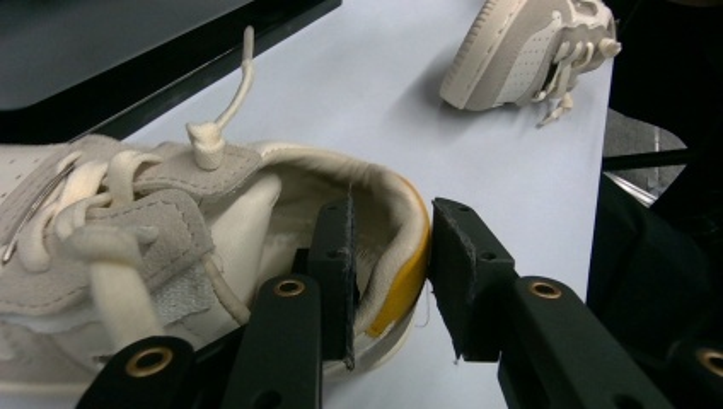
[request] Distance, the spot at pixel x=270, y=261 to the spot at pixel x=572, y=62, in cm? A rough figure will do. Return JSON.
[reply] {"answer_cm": 22}
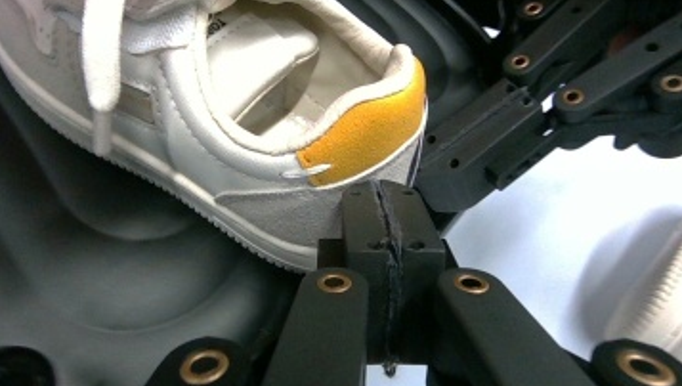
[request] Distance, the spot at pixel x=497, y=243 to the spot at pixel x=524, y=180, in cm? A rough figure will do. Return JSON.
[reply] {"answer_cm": 7}
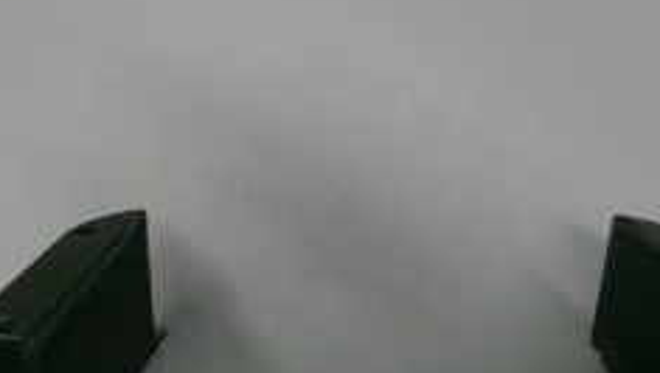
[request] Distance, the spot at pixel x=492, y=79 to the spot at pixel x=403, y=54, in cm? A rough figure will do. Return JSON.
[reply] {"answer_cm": 2}
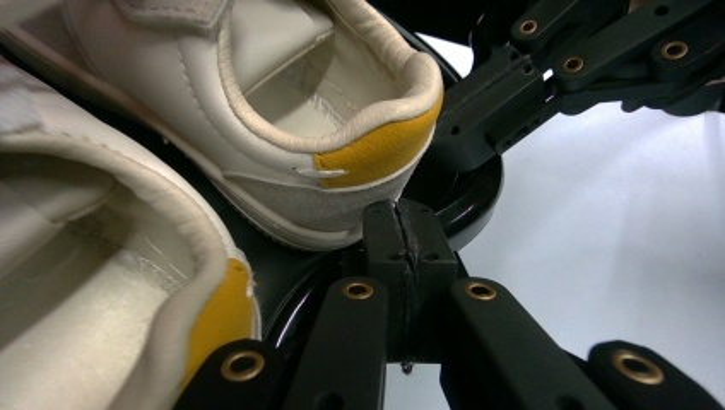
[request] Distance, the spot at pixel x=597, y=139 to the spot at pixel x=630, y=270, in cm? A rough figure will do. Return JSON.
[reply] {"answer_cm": 13}
